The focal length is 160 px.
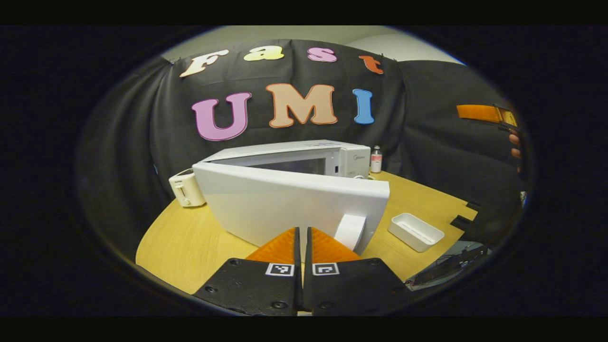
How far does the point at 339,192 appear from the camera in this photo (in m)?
0.139

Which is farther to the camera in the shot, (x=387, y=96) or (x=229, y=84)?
(x=387, y=96)

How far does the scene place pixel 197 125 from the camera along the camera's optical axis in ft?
1.873

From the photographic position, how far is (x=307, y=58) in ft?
1.923

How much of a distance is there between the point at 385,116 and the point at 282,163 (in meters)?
0.834

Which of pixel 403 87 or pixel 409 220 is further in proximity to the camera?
pixel 403 87

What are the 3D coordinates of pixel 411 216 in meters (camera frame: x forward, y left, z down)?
(0.319, -0.289, 0.133)

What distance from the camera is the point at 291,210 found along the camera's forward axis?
17.5 cm

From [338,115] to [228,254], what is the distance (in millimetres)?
835

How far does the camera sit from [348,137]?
32.30 inches

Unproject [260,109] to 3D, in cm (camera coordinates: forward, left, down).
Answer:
(63.6, 20.3, -33.9)

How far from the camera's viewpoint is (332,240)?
0.385ft

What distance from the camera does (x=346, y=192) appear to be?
0.136 metres

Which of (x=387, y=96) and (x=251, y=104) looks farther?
(x=387, y=96)

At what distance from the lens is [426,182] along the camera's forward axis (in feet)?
3.015

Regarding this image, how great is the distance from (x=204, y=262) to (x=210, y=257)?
0.081 feet

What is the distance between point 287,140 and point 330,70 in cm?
52.1
